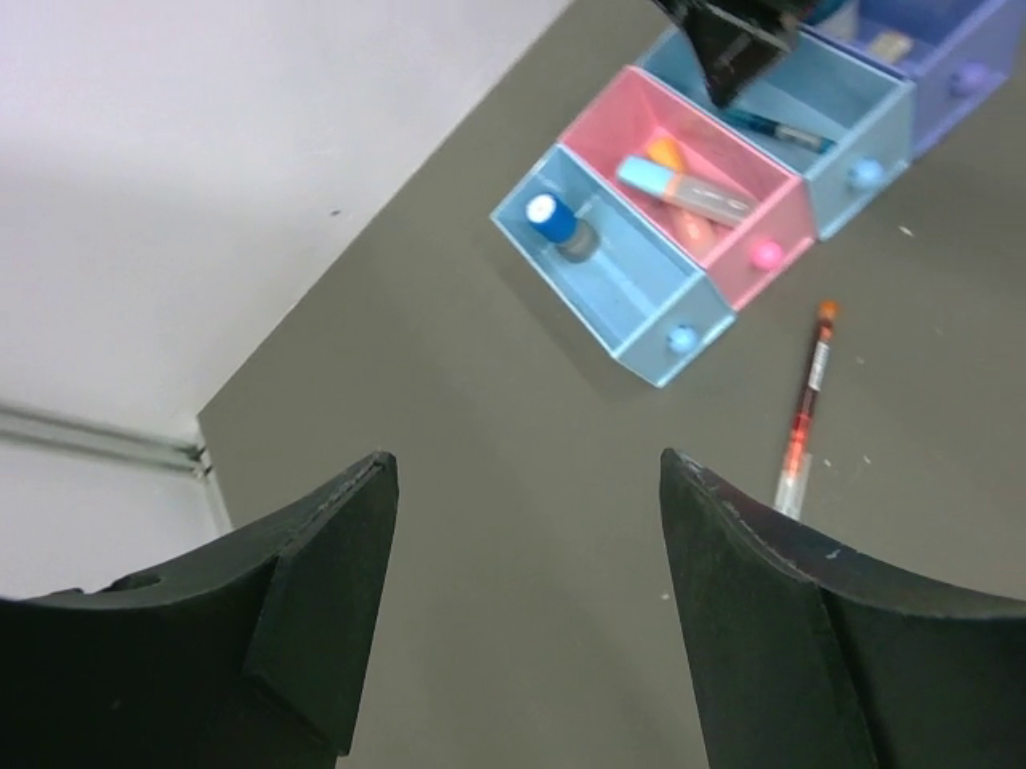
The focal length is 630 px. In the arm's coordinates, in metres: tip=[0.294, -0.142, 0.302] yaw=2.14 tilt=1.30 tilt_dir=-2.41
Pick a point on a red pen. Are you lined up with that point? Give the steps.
Red pen: at (792, 481)
Spot straight below the gripper: (765, 571)
Offset right in the picture ~ 0.023 m
Offset up in the picture ~ 0.051 m
Picture right, in the arm's axes = (cos(yaw), sin(yaw)) = (cos(2.14), sin(2.14)) = (-0.539, 0.842)
Picture up, in the arm's axes = (-sin(yaw), cos(yaw)) = (-0.842, -0.539)
Move = offset right * picture right + offset up * picture up = 0.023 * (-0.539, 0.842) + 0.051 * (-0.842, -0.539) = (-0.055, -0.008) m
Goal = tip + move = (0.294, -0.142) + (-0.055, -0.008) = (0.239, -0.150) m
Length of the move = sqrt((-0.055)**2 + (-0.008)**2) = 0.056 m
Lined up (within 0.02 m)? 0.056 >= 0.02, so no
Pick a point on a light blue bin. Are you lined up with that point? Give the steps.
Light blue bin: at (638, 295)
Spot straight below the gripper: (765, 571)
Offset right in the picture ~ -0.062 m
Offset up in the picture ~ 0.202 m
Picture right, in the arm's axes = (cos(yaw), sin(yaw)) = (cos(2.14), sin(2.14)) = (-0.539, 0.842)
Picture up, in the arm's axes = (-sin(yaw), cos(yaw)) = (-0.842, -0.539)
Move = offset right * picture right + offset up * picture up = -0.062 * (-0.539, 0.842) + 0.202 * (-0.842, -0.539) = (-0.137, -0.161) m
Goal = tip + move = (0.294, -0.142) + (-0.137, -0.161) = (0.157, -0.303) m
Length of the move = sqrt((-0.137)**2 + (-0.161)**2) = 0.211 m
Lined up (within 0.02 m)? 0.211 >= 0.02, so no
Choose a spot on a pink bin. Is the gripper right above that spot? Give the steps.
Pink bin: at (635, 111)
Spot straight below the gripper: (765, 571)
Offset right in the picture ~ -0.039 m
Offset up in the picture ~ 0.338 m
Picture right, in the arm's axes = (cos(yaw), sin(yaw)) = (cos(2.14), sin(2.14)) = (-0.539, 0.842)
Picture up, in the arm's axes = (-sin(yaw), cos(yaw)) = (-0.842, -0.539)
Move = offset right * picture right + offset up * picture up = -0.039 * (-0.539, 0.842) + 0.338 * (-0.842, -0.539) = (-0.264, -0.215) m
Goal = tip + move = (0.294, -0.142) + (-0.264, -0.215) = (0.030, -0.357) m
Length of the move = sqrt((-0.264)**2 + (-0.215)**2) = 0.340 m
Lined up (within 0.02 m)? 0.340 >= 0.02, so no
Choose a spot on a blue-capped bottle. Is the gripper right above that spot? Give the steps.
Blue-capped bottle: at (574, 239)
Spot straight below the gripper: (765, 571)
Offset right in the picture ~ -0.099 m
Offset up in the picture ~ 0.248 m
Picture right, in the arm's axes = (cos(yaw), sin(yaw)) = (cos(2.14), sin(2.14)) = (-0.539, 0.842)
Picture up, in the arm's axes = (-sin(yaw), cos(yaw)) = (-0.842, -0.539)
Move = offset right * picture right + offset up * picture up = -0.099 * (-0.539, 0.842) + 0.248 * (-0.842, -0.539) = (-0.155, -0.217) m
Goal = tip + move = (0.294, -0.142) + (-0.155, -0.217) = (0.139, -0.359) m
Length of the move = sqrt((-0.155)**2 + (-0.217)**2) = 0.267 m
Lined up (within 0.02 m)? 0.267 >= 0.02, so no
